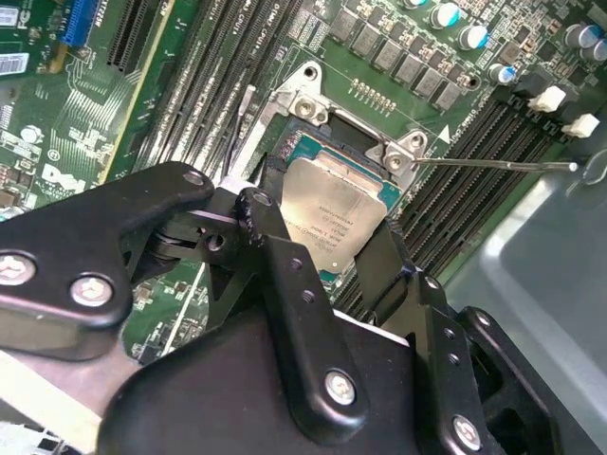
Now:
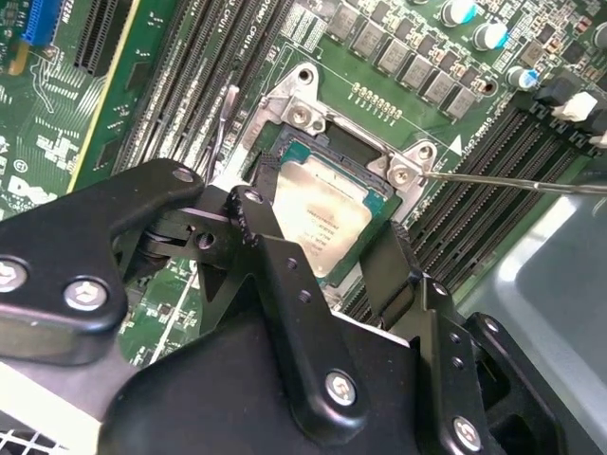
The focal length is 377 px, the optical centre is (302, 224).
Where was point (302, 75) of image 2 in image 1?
[307, 72]
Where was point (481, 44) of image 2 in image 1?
[465, 44]
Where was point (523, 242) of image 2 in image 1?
[506, 222]
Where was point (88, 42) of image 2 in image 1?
[120, 43]
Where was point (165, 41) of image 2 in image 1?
[187, 42]
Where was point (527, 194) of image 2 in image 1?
[509, 177]
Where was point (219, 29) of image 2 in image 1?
[234, 32]
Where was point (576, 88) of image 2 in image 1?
[547, 83]
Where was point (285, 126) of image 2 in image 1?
[292, 117]
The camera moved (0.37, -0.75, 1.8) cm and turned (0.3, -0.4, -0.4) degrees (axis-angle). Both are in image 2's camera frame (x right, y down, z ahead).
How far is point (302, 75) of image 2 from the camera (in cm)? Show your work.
Match in image 1: (307, 72)
Lens distortion: small
Corrected for the turn = (307, 72) rotated by (-0.3, 0.4, 0.4) degrees = (311, 74)
Disparity in x = 311 − 302 = 9 px, too small to triangulate
Estimated depth ≈ 13.9 cm
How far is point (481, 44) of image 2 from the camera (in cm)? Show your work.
Match in image 1: (465, 44)
Lens distortion: small
Corrected for the turn = (465, 44) rotated by (-0.3, 0.4, 0.4) degrees = (469, 47)
Disparity in x = 469 − 481 = -12 px
Pixels from centre = 469 − 302 = 167 px
Depth = (focal length × move right − pixels from centre × move ahead) / disparity = (377 × 0.37 − 167 × 1.8) / (-12) = (139.49 − 300.6) / (-12) = -161.11 / (-12) = 13.4 cm
